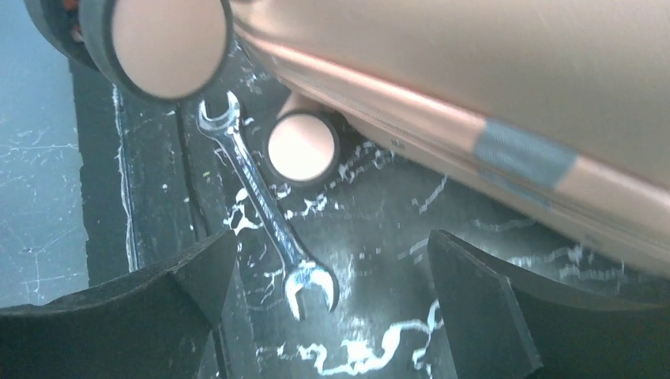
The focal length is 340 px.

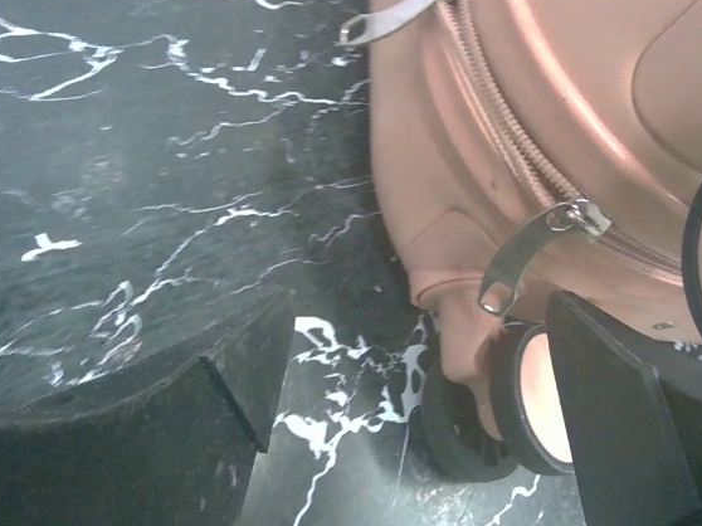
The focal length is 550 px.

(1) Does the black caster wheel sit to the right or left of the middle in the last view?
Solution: Right.
